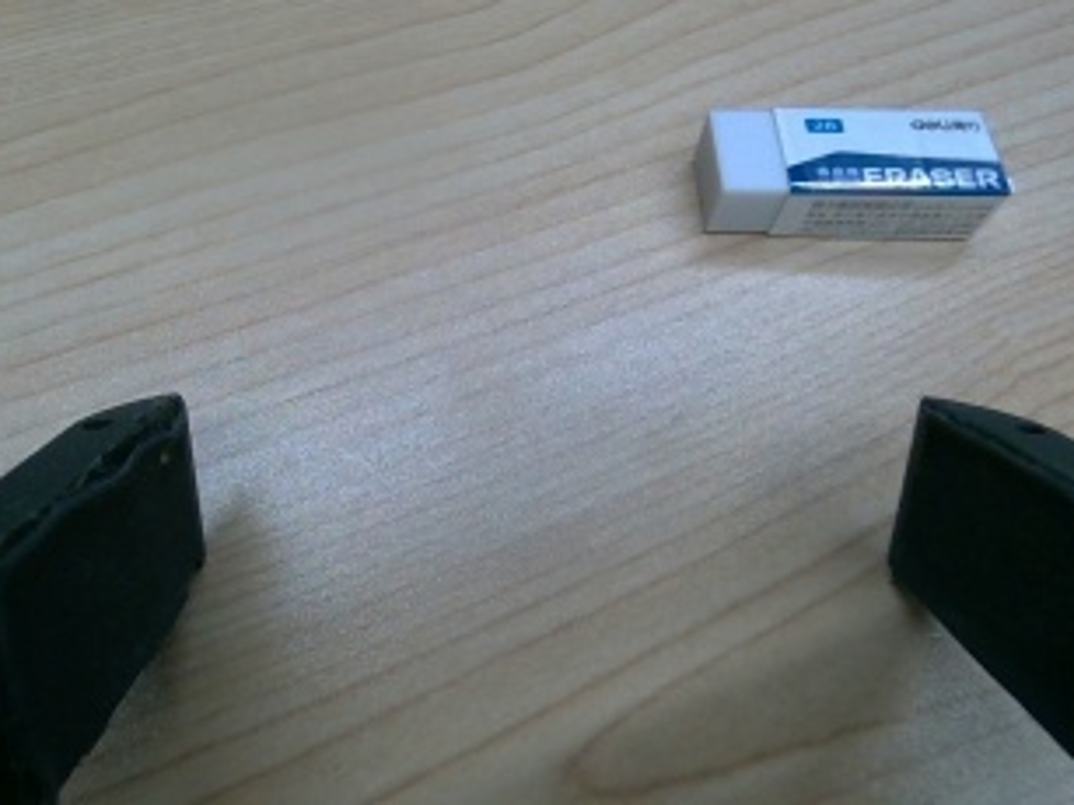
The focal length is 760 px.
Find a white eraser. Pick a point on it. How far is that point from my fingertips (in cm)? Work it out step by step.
Where the fingertips would meet: pixel (533, 435), depth ≈ 11.4 cm
White eraser: pixel (848, 173), depth ≈ 11.4 cm
Forward = object depth - fingertip depth = 11.4 - 11.4 = 0.0 cm
Right of the fingertips ≈ 4.8 cm
Down from the fingertips ≈ -3.9 cm
Total distance = √(forward² + right² + down²) = √(0.0² + 4.8² + (-3.9)²) = 6.2 cm
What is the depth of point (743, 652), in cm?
9.4
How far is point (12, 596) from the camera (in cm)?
5.7
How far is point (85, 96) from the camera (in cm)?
13.7
